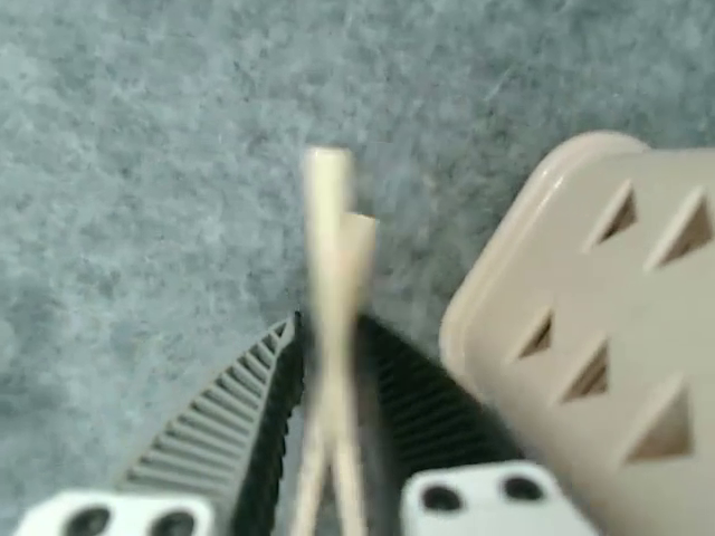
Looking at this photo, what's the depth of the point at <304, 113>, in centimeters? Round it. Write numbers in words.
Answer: eleven centimetres
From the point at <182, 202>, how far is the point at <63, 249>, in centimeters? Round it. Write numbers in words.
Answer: three centimetres
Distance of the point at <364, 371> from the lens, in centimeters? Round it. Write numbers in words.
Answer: eleven centimetres
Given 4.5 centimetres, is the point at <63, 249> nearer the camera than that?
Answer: no
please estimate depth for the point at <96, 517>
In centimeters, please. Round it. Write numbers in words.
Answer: seven centimetres
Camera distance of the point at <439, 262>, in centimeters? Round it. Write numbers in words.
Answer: twelve centimetres
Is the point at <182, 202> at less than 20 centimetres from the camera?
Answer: yes
